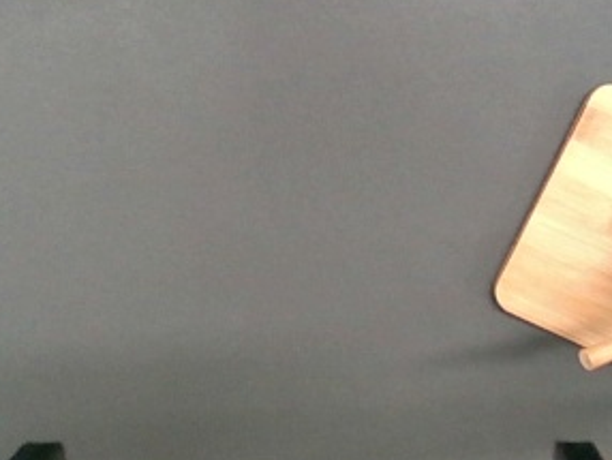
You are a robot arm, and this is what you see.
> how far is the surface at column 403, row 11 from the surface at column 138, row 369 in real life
29.7 centimeters.
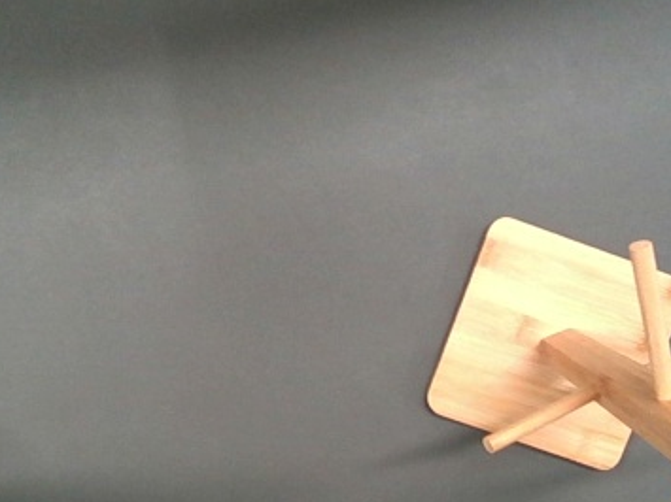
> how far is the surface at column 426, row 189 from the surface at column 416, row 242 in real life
4.1 centimeters.
